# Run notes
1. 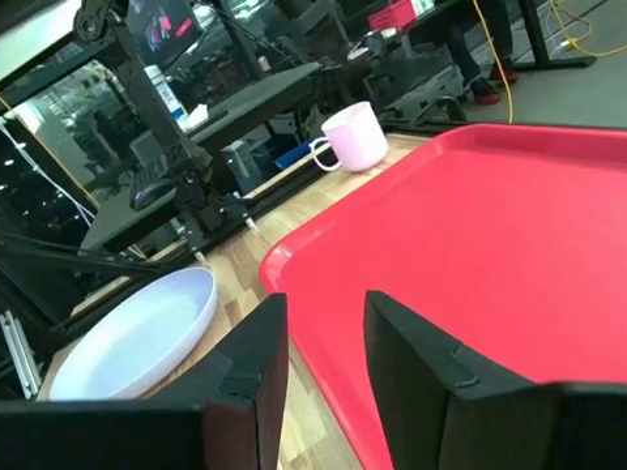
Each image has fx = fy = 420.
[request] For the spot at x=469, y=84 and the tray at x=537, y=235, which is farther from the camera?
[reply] The spot at x=469, y=84
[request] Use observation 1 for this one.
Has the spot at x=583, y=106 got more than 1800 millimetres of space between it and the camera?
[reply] Yes
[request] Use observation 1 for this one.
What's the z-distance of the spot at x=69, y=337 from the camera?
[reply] ~723 millimetres
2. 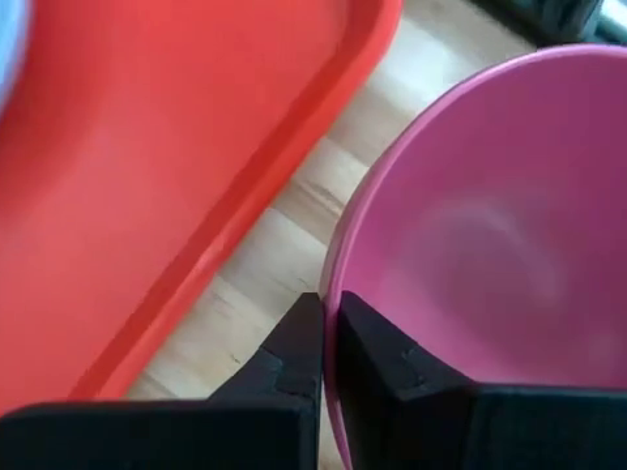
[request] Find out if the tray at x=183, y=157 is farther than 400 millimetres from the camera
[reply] No
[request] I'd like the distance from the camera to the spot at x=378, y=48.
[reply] ~193 millimetres
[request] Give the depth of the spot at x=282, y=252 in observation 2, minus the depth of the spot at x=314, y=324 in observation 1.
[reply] -217 millimetres
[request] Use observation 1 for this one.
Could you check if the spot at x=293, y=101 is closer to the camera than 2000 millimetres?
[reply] Yes
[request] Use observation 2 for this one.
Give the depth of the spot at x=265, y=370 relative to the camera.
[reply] ~65 millimetres
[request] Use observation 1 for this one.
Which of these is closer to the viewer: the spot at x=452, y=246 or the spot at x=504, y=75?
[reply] The spot at x=452, y=246
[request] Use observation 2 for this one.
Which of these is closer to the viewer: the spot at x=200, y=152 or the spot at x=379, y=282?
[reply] The spot at x=379, y=282
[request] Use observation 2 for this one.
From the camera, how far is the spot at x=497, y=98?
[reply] ~119 millimetres
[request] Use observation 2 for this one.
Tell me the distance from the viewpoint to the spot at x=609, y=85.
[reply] ~121 millimetres
